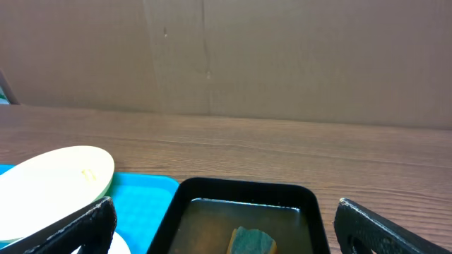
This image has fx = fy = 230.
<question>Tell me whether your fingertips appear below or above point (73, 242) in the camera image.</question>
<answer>In the camera image, the fingertips are above point (73, 242).</answer>
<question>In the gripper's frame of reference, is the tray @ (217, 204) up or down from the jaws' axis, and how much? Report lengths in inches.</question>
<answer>The gripper's vertical error to the tray @ (217, 204), expressed in its own frame, is 6.9 in down.</answer>
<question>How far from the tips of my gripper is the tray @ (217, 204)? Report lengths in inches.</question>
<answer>My estimate: 10.1 in.</answer>
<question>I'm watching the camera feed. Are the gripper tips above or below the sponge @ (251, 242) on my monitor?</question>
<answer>In the picture, the gripper tips are above the sponge @ (251, 242).</answer>
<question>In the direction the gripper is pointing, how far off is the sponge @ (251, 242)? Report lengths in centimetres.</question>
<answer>Around 10.3 cm to go.</answer>
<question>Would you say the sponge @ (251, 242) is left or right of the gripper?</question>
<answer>Going by the photo, right.</answer>
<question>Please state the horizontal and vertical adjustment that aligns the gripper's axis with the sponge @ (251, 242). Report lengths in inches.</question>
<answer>Move the gripper 1.2 in to the right and 5.9 in down.</answer>
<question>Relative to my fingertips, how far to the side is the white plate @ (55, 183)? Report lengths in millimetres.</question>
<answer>Should be 285 mm to the left.</answer>
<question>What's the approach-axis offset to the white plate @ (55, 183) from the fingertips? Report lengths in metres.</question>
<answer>0.234 m ahead.</answer>
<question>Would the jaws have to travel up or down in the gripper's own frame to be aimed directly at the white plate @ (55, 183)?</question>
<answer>Move down.</answer>
